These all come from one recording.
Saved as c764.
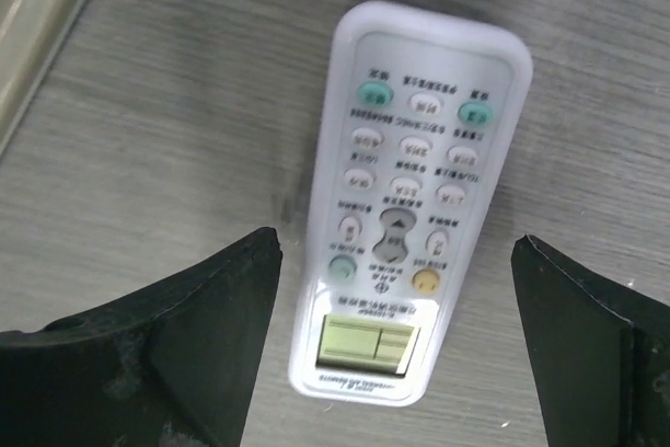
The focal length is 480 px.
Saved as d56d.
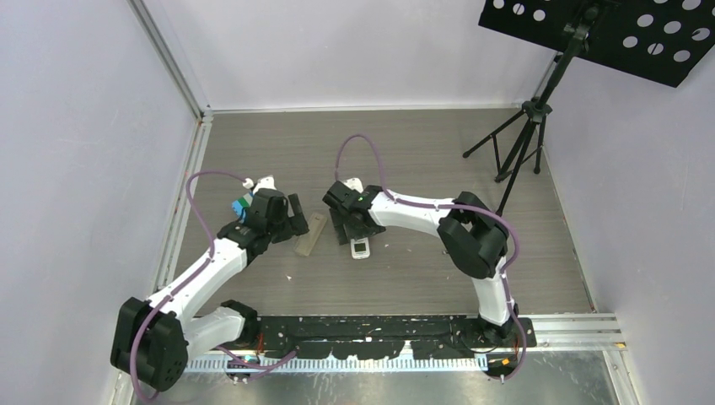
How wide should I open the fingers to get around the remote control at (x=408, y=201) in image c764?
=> 1.9 inches
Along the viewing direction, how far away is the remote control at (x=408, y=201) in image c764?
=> 5.1 inches
